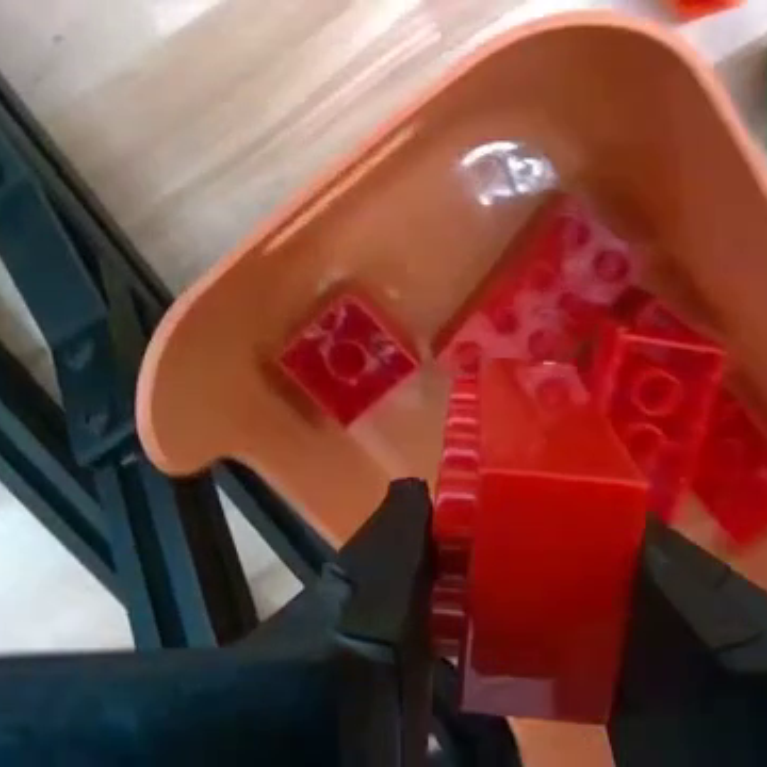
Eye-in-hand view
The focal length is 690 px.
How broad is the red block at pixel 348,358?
3.1 centimeters.

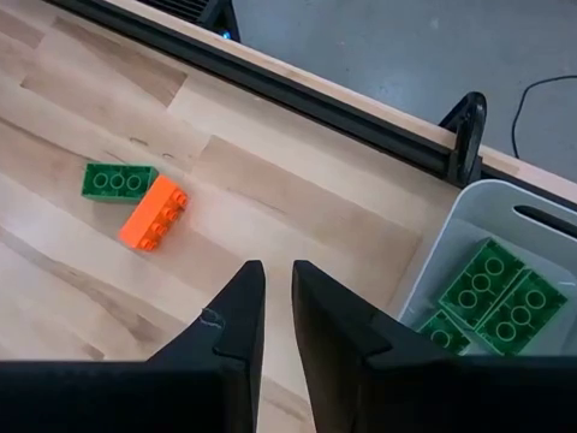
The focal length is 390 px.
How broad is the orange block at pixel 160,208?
3.3 centimeters.

